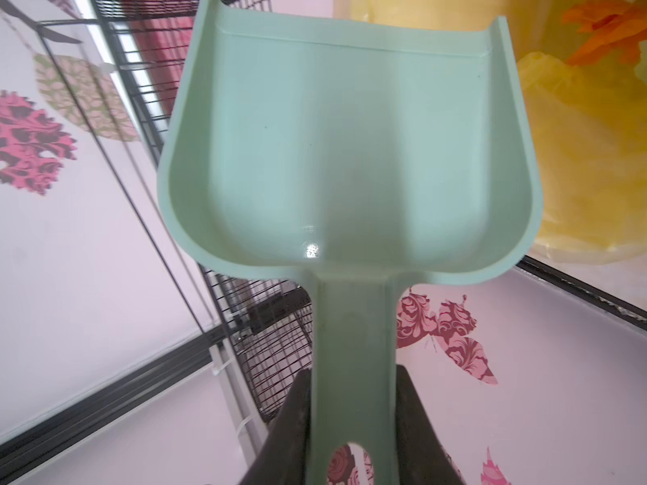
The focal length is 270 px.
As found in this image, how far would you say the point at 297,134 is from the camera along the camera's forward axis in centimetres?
13.4

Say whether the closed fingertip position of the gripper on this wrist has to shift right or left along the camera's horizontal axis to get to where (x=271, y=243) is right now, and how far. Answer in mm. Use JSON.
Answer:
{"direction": "left", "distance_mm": 31}

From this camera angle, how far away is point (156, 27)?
27.6 centimetres

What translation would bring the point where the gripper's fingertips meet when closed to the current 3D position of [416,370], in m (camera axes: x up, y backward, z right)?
(-0.120, -0.281, 0.124)

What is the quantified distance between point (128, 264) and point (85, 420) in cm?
21.3

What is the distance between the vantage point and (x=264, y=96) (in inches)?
5.35

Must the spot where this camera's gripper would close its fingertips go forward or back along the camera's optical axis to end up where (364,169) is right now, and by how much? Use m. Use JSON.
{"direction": "forward", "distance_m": 0.037}

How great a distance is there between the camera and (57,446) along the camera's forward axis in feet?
1.28

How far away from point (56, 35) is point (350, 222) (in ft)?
1.06

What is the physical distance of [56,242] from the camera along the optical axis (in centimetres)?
31.7

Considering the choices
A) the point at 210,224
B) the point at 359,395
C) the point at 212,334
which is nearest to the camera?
the point at 359,395

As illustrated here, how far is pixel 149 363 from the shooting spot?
43.0 centimetres

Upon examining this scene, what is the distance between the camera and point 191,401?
0.41 m

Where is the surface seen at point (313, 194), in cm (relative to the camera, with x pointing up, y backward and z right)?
(2.2, -13.1, -0.4)

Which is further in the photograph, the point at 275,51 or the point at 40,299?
the point at 40,299

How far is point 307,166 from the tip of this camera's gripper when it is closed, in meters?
0.09

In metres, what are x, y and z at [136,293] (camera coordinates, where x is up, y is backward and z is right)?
(-0.061, -0.380, -0.241)

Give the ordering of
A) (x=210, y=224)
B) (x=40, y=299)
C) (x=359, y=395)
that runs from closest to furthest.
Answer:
1. (x=359, y=395)
2. (x=210, y=224)
3. (x=40, y=299)

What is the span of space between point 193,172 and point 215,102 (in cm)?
3.9

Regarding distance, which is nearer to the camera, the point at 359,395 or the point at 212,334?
the point at 359,395

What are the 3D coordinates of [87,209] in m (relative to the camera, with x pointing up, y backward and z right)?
(0.034, -0.318, -0.255)

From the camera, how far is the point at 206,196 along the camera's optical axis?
0.412 feet

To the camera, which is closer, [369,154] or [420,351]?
[369,154]

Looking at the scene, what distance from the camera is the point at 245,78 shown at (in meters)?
0.14

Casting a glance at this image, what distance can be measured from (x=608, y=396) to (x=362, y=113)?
438 mm

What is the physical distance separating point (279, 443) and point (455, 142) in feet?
0.45

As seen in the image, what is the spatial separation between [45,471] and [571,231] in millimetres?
586
